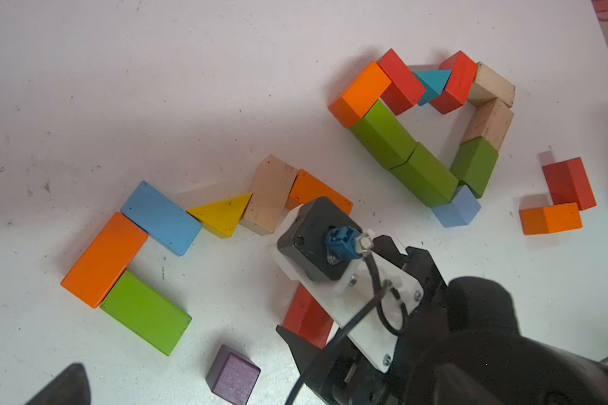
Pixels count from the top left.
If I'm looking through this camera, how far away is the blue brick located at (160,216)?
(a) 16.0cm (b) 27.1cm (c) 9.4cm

b

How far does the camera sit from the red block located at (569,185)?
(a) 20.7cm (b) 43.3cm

b

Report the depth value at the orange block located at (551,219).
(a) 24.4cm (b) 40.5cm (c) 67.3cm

b

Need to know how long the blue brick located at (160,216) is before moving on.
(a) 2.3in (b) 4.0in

a

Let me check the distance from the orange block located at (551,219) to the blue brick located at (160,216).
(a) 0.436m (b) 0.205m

a

